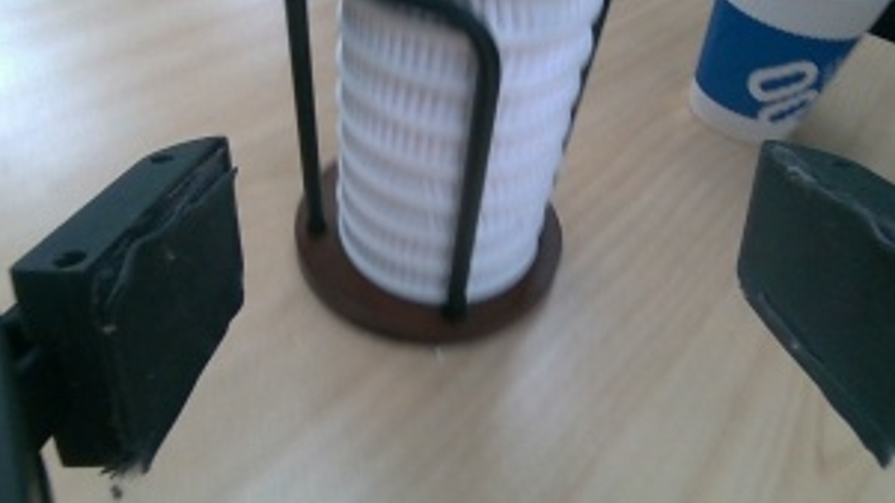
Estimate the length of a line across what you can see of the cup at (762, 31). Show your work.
True span ≈ 6.4 cm
Opposite edges: (711, 19), (849, 53)
Span in pixels = √((849 − 711)² + (53 − 19)²) = 142 px
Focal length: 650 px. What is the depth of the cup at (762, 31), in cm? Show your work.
Distance = focal length × true span / span in pixels = 650 × 6.4 / 142 = 29.3 cm
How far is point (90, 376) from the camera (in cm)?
6.9
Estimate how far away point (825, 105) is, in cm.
38.2
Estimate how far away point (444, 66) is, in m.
0.168
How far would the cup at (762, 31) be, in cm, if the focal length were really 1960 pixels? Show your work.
Distance = focal length × true span / span in pixels = 1960 × 6.4 / 142 = 88.3 cm
